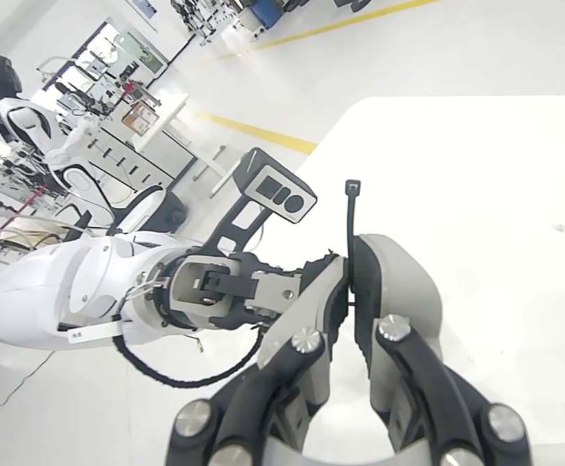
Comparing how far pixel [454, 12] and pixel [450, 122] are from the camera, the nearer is pixel [450, 122].
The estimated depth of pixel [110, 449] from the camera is 1.90 m.
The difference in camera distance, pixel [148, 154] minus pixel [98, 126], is 0.71 m.
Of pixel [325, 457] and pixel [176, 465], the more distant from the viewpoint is pixel [325, 457].
